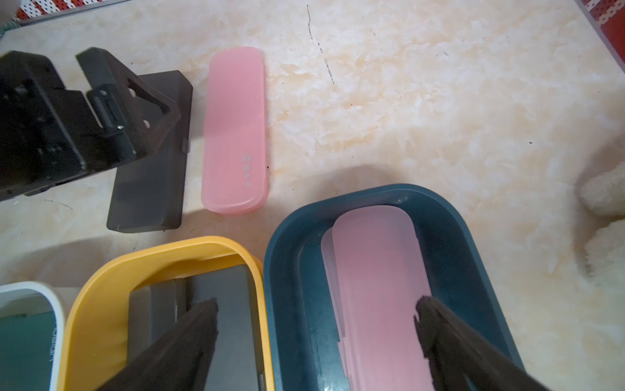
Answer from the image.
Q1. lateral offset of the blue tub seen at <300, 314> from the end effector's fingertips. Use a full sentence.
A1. Laterally, the blue tub seen at <300, 314> lies away from the gripper tips by 19 mm to the left.

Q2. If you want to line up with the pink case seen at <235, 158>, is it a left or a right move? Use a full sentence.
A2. The pink case seen at <235, 158> lies to the gripper's left.

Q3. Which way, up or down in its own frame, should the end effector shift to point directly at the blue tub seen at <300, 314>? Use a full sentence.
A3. To aim directly at the blue tub seen at <300, 314>, the end effector must shift, in its own frame, down.

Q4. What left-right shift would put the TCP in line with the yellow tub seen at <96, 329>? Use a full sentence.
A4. With respect to the gripper tips, the lateral displacement of the yellow tub seen at <96, 329> is 198 mm to the left.

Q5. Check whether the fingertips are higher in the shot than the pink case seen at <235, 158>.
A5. No.

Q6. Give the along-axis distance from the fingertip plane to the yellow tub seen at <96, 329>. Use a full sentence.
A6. The yellow tub seen at <96, 329> lies ahead of the gripper tips, along the gripper axis, by 59 mm.

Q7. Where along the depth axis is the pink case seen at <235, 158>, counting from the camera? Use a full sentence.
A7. The pink case seen at <235, 158> has a depth from the camera of 269 mm.

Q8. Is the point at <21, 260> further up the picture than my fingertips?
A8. Yes.

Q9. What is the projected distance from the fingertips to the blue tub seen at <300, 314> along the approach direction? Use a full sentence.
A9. The remaining forward travel before the fingers are even with the blue tub seen at <300, 314> is 84 mm.

